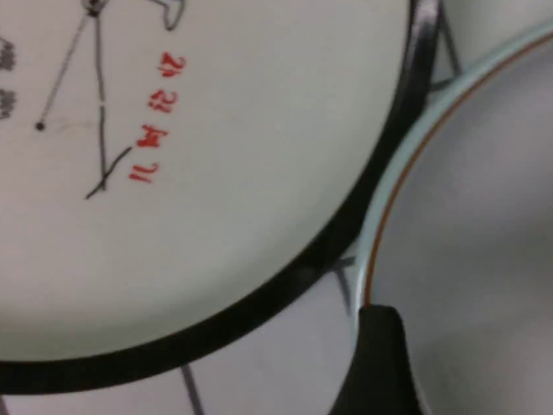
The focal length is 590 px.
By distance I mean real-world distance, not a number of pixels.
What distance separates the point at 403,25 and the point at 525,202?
57mm

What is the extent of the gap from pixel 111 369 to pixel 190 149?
56mm

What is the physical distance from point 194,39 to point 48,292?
0.073 m

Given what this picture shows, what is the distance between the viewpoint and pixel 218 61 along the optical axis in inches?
5.96

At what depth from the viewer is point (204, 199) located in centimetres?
15.2

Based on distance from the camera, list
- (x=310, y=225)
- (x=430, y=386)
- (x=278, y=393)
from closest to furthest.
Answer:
1. (x=430, y=386)
2. (x=310, y=225)
3. (x=278, y=393)

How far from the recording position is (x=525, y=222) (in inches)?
6.14

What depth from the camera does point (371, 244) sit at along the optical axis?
14.5cm

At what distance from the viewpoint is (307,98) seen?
0.493 ft

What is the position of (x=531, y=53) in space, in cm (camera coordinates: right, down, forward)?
(6.0, -3.6, 13.8)

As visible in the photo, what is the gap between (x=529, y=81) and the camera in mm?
144

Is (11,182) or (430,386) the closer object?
(430,386)

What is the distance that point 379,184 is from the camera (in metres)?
0.142

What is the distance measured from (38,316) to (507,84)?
0.127 m

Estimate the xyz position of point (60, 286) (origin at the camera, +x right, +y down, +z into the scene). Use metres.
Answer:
(-0.053, 0.019, 0.149)

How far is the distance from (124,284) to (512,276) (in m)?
0.102

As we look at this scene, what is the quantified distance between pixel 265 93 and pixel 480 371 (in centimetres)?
9.4

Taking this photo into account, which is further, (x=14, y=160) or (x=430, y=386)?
(x=14, y=160)

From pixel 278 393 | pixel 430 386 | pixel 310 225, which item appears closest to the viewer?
pixel 430 386

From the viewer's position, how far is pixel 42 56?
14.7cm

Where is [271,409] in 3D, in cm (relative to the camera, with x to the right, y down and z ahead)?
(-0.1, 5.5, 16.3)

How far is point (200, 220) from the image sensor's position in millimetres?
152
